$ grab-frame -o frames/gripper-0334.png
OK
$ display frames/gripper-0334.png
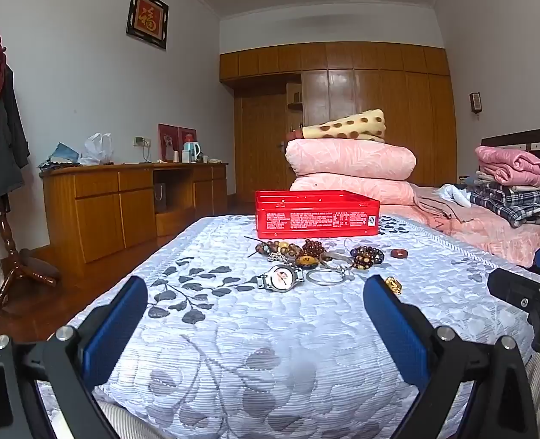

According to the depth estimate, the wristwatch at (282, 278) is 0.29 metres from the camera.
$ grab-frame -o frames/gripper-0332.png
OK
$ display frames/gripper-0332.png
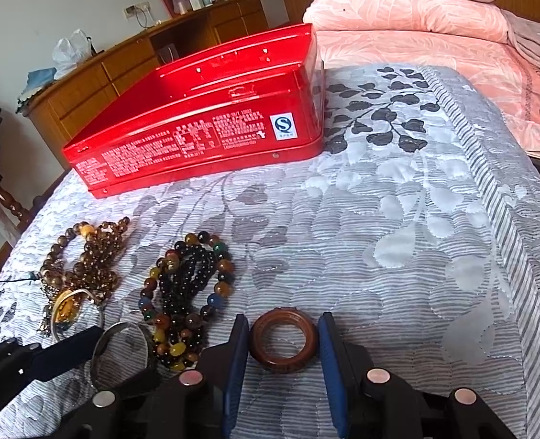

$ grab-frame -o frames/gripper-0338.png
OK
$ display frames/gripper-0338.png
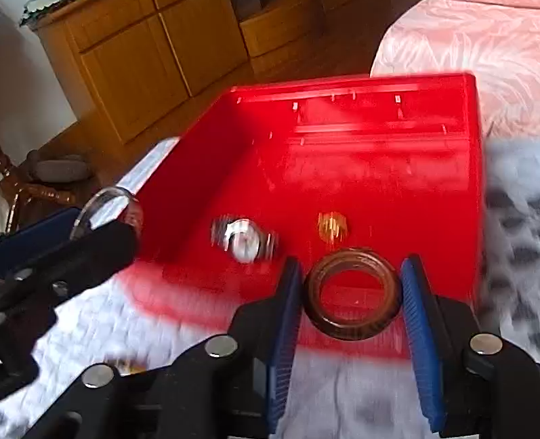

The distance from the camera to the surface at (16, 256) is 0.16 metres.
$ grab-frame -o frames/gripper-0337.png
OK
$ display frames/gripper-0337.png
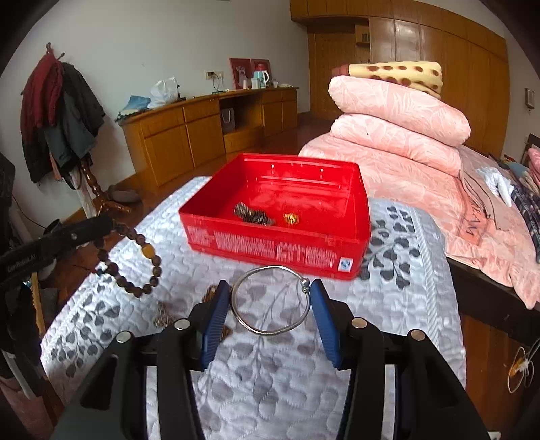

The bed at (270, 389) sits 0.15 metres from the camera.
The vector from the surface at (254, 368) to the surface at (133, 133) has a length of 1.73 metres.
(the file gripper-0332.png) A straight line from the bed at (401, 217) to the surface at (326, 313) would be 0.07 metres long.
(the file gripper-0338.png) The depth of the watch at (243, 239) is 0.32 metres.
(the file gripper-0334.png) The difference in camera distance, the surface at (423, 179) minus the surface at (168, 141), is 0.50 metres.
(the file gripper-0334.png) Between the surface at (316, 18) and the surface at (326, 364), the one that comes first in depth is the surface at (326, 364).
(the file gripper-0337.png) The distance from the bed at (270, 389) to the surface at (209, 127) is 1.88 metres.
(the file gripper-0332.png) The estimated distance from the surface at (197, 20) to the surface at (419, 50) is 2.00 metres.
